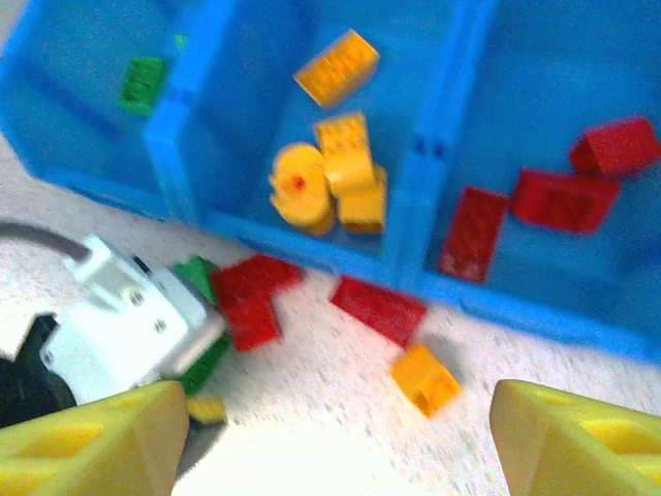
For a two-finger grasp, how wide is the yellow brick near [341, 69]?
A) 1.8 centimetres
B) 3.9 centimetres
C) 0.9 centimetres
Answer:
B) 3.9 centimetres
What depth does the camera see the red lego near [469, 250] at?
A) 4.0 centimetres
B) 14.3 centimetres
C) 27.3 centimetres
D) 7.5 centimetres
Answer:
C) 27.3 centimetres
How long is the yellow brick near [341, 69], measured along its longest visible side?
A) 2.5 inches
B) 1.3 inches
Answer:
A) 2.5 inches
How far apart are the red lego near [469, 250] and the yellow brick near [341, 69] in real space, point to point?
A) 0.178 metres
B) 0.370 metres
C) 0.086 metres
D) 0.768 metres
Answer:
A) 0.178 metres
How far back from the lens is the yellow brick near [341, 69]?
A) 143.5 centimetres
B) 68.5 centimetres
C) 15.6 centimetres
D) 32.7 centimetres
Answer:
D) 32.7 centimetres
